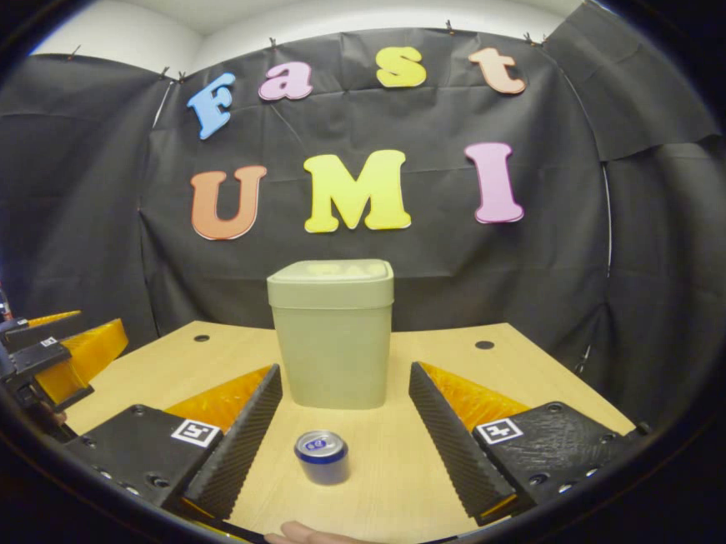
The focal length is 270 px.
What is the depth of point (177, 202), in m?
0.87
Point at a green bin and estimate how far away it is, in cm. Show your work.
Pixel: (330, 334)
Opposite edges: (277, 334), (390, 334)
Size in the image = 390 - 277 = 113 px
True size ~ 17.7 cm
Depth = focal length * true size / size in the image = 270 * 17.7 / 113 = 42.3 cm
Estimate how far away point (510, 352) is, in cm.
55.1
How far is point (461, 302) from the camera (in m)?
0.78
